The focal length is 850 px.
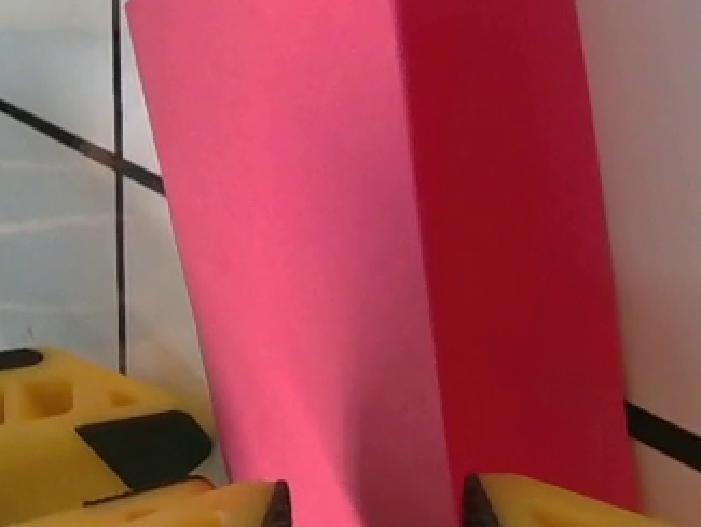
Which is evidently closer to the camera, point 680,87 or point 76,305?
point 680,87

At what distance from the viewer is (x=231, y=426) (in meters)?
0.169

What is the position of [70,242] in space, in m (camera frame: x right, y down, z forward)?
(-0.072, -0.005, 0.220)

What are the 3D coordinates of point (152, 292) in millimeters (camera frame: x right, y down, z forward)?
(-43, 6, 188)

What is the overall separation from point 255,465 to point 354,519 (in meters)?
0.032

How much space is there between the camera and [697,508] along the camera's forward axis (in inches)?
3.69

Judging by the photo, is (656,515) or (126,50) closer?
(656,515)

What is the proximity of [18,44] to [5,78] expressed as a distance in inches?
0.62

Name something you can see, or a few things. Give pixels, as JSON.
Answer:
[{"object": "folded pink paper", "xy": [318, 221]}]

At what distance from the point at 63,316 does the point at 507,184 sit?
0.165 m

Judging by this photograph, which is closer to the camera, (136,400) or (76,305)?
(136,400)

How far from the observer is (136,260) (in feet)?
0.628

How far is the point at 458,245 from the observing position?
0.111 m

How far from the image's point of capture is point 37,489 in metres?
0.171

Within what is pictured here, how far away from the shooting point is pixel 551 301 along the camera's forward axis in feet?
0.332

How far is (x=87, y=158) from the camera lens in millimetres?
203

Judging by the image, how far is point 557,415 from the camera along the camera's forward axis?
10.3cm

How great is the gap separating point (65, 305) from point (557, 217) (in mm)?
167
